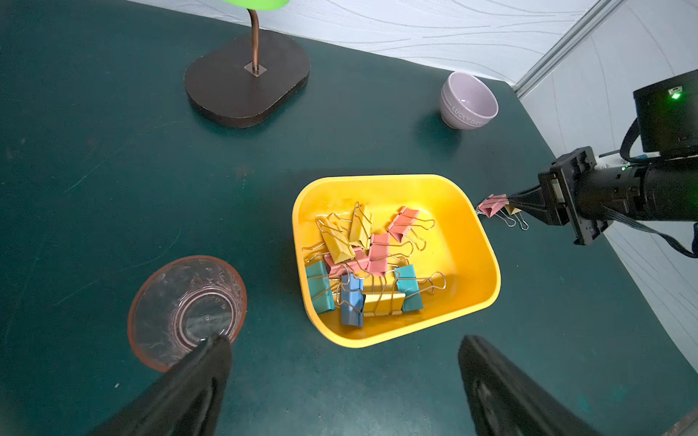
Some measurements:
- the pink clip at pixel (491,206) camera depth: 41.3 cm
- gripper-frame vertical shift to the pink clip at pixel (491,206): down 9.2 cm
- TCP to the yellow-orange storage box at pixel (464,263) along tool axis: 20.6 cm
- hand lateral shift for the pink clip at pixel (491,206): right 24.7 cm
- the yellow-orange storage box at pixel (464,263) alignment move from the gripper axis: right 16.4 cm, down 12.4 cm
